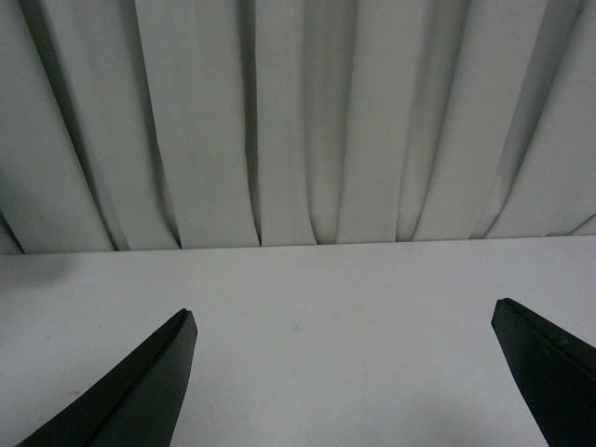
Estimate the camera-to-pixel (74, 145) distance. 499 millimeters
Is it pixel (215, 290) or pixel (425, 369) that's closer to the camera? Pixel (425, 369)
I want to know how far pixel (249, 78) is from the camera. 440 millimeters
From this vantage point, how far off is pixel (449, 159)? 504 millimeters
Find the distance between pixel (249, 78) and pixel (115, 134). 182 millimeters
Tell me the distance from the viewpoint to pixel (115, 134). 462 millimeters
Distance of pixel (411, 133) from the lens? 492 millimeters
